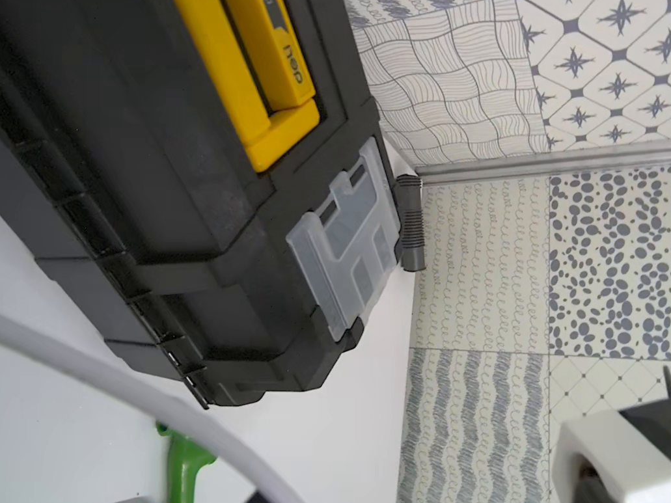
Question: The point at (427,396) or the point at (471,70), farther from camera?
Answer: point at (427,396)

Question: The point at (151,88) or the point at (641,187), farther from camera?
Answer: point at (641,187)

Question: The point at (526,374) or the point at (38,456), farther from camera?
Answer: point at (526,374)

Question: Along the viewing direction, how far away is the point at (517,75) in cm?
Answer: 58.8

